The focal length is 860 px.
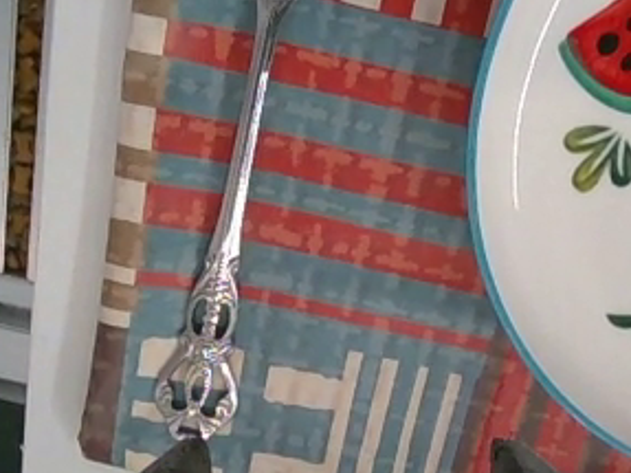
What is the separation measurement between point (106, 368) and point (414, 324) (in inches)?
3.77

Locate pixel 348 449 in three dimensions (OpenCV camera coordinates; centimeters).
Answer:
(1.1, 6.9, 27.2)

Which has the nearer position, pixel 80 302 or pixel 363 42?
pixel 363 42

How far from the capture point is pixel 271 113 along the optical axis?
0.813ft

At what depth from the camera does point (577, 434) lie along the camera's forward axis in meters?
0.265

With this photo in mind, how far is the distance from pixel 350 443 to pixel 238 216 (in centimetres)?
8.2

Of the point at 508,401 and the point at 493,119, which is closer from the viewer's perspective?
the point at 493,119

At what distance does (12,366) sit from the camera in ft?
1.002

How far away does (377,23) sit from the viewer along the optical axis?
9.37 inches

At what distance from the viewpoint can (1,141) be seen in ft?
0.931

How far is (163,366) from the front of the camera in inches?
10.52

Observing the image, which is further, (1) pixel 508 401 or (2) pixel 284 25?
(1) pixel 508 401

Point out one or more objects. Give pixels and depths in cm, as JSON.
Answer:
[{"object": "silver fork", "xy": [234, 199], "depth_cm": 24.7}]

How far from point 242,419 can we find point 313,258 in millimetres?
58

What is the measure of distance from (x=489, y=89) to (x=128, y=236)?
4.28 inches

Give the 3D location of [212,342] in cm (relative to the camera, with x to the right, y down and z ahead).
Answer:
(-3.1, 3.3, 26.3)

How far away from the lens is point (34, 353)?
11.05 inches

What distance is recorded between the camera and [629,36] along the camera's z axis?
22.4cm
